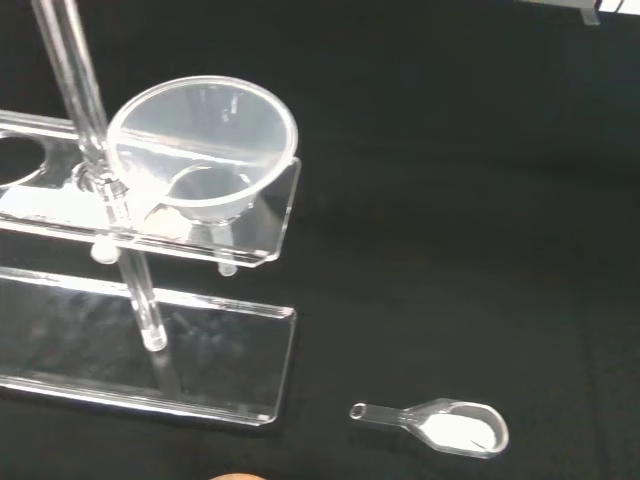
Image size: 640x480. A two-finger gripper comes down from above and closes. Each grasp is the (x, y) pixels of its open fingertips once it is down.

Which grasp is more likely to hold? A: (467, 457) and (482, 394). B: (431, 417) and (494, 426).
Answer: A

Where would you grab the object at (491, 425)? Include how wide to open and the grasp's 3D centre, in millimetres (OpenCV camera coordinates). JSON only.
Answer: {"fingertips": [[452, 450], [472, 394]], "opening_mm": 46, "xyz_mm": [98, 128, 433]}

